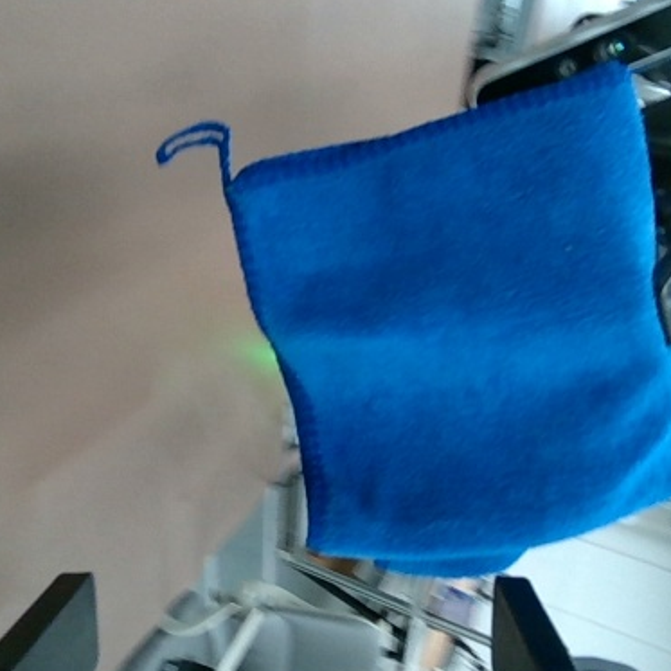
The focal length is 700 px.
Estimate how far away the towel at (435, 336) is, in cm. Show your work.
Physical size ≈ 12.1 cm
Endpoints: (399, 136), (479, 573)
Size in the image = √((479 − 399)² + (573 − 136)²) = 444 px
Distance from the camera = focal length × physical size ÷ size in the image = 700 × 12.1 ÷ 444 = 19.1 cm
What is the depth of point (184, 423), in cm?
83.2
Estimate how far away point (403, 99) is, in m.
1.22
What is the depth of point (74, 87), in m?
0.55
